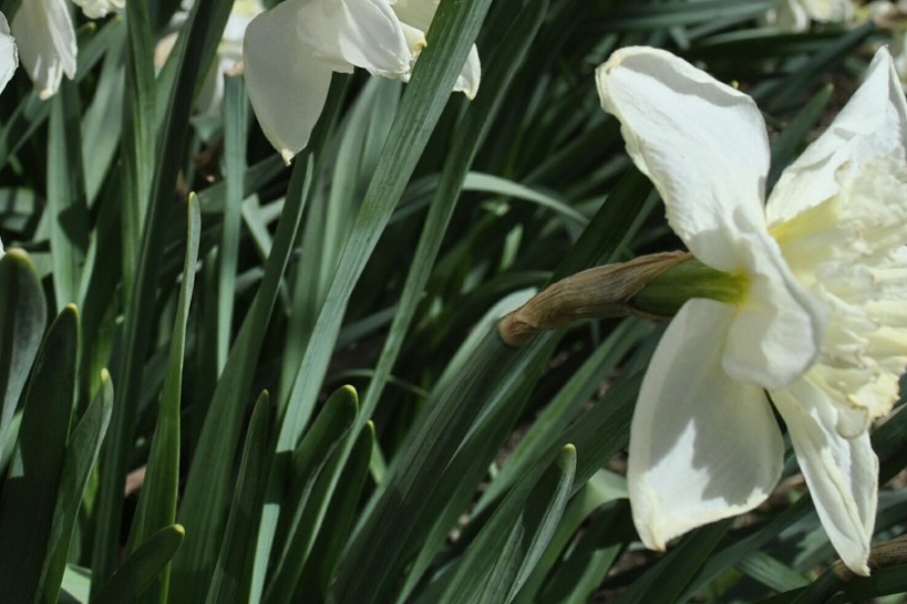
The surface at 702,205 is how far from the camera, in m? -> 0.335 meters
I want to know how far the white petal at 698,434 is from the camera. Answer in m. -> 0.341 meters
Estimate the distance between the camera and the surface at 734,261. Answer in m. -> 0.330 meters
